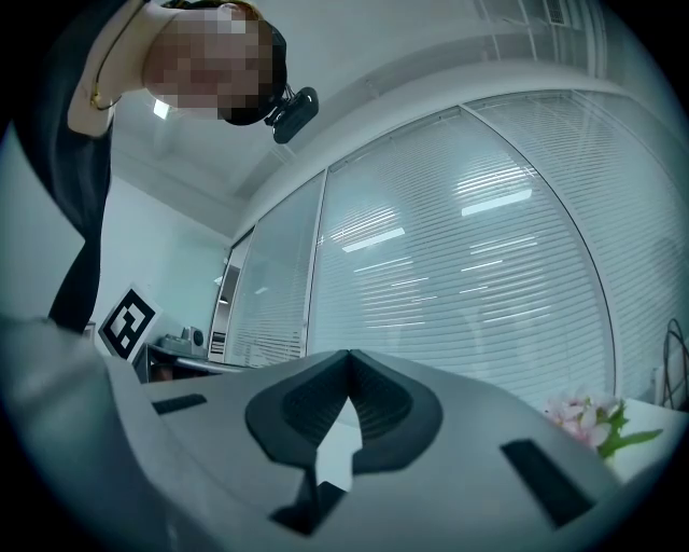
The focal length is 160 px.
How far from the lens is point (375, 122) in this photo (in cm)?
105.3

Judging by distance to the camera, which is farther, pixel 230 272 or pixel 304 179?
pixel 230 272

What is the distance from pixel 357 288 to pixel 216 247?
236.2cm

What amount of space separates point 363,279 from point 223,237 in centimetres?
241.7

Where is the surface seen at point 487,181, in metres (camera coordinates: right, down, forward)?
(0.520, -0.330, 0.454)

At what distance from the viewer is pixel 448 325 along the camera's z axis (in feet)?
1.336

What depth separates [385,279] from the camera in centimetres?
57.5

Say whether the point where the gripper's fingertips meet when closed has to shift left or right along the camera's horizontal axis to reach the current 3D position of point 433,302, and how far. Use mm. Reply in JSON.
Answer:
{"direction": "right", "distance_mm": 265}

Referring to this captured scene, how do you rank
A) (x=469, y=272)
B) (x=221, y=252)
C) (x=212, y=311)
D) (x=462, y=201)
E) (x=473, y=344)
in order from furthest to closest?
(x=221, y=252) > (x=212, y=311) > (x=462, y=201) > (x=469, y=272) > (x=473, y=344)

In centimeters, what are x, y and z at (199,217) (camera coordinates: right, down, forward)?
(-218.7, -78.2, 186.6)

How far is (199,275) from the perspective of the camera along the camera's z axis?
170.6 centimetres

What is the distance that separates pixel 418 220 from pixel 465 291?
0.315 m

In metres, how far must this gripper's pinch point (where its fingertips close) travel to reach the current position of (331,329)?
0.558

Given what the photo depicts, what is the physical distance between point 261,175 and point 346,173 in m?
1.861

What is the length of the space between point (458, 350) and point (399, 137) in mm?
1203

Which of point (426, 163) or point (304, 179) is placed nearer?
point (426, 163)

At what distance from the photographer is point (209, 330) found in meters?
1.615

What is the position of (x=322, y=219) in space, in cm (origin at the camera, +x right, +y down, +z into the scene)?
(-14.8, -29.9, 93.1)

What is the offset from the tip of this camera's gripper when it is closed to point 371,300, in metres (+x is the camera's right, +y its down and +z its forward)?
(0.094, 0.055, 0.471)

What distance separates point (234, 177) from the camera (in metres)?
2.059

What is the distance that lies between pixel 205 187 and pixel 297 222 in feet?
7.671

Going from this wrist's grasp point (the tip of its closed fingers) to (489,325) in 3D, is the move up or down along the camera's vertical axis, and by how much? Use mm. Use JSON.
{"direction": "down", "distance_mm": 93}

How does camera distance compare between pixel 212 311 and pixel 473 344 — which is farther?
pixel 212 311

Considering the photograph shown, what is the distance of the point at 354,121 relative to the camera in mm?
1312

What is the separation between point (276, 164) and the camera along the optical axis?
197.9cm

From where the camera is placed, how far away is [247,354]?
892 millimetres

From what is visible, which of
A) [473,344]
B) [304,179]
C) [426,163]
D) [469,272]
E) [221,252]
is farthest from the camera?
[221,252]
